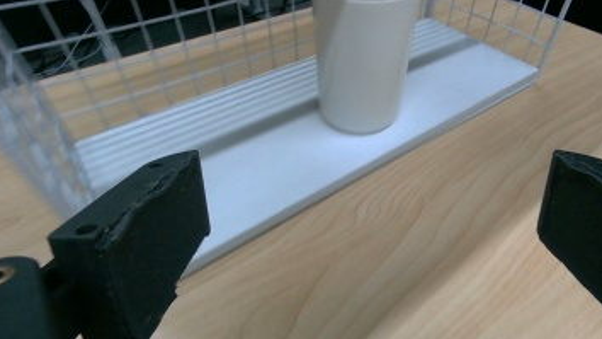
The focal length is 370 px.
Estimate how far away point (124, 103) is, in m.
0.33
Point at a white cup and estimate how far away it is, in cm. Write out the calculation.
Location: (356, 62)
Endpoints: (317, 51), (408, 51)
Size in the image = 408 − 317 = 91 px
Real size ≈ 6.2 cm
Depth = focal length × real size / size in the image = 370 × 6.2 / 91 = 25.2 cm
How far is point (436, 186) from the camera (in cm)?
27.4
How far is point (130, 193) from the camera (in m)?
0.07
